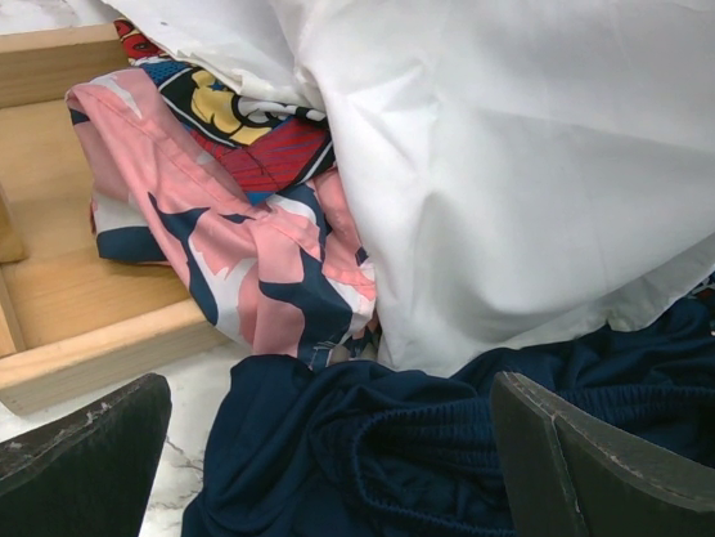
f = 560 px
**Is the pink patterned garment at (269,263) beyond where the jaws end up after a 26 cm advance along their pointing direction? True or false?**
false

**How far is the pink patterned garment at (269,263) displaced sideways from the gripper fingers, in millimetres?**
left 41

